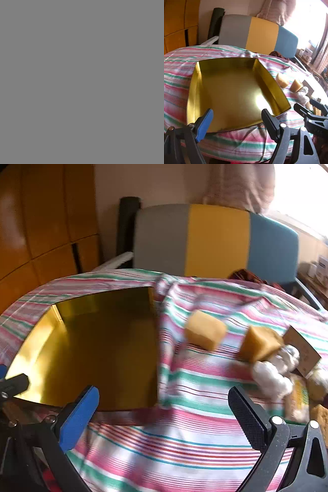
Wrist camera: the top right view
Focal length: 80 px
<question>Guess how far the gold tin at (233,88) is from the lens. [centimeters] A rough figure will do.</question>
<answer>Around 27 centimeters.</answer>
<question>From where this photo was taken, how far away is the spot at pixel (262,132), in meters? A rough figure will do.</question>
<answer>Around 0.18 meters.</answer>
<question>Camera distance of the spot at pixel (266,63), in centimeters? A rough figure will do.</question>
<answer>Around 48 centimeters.</answer>
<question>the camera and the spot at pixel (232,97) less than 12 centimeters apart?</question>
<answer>No.</answer>
